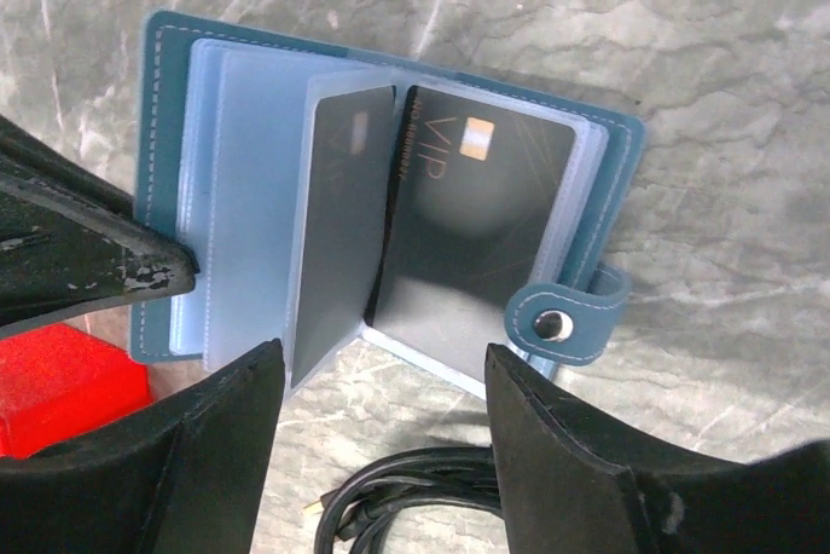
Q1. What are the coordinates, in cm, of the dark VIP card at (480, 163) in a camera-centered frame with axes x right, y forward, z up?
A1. [2.3, 15.4, 3.6]

